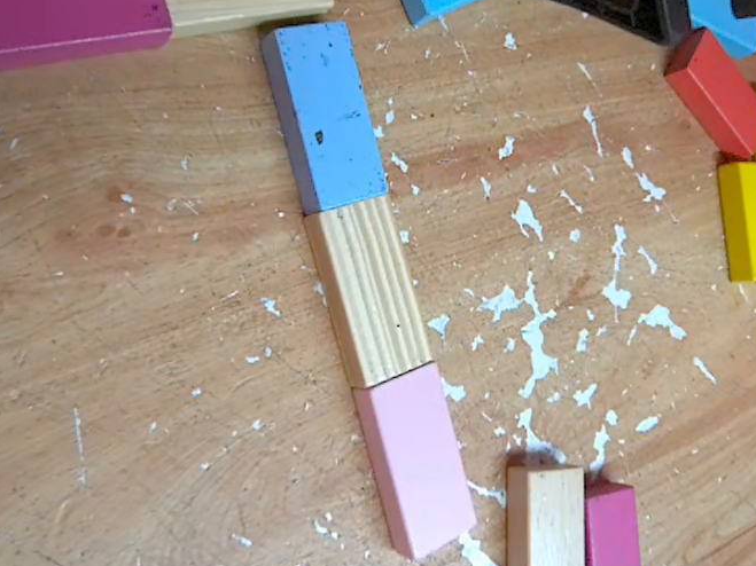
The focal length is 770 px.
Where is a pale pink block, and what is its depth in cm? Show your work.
Position in the image: (407, 406)
Edge pixels: (395, 378), (438, 548)
Apparent size = sqrt((438 - 395)^2 + (548 - 378)^2) = 175 px
Real size: about 5.9 cm
Distance = focal length * real size / apparent size = 770 * 5.9 / 175 = 26.0 cm
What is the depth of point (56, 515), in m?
0.225
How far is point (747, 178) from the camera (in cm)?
39.1
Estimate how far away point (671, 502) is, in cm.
36.0
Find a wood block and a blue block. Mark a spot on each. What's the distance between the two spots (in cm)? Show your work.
Wood block: at (353, 234), depth: about 27.1 cm
Blue block: at (308, 57), depth: about 26.7 cm
Difference across the image: about 5.9 cm
Depth difference = 27.1 - 26.7 = 0.4 cm
Distance = sqrt(difference across the image^2 + depth difference^2) = sqrt(5.9^2 + 0.4^2) = 5.9 cm
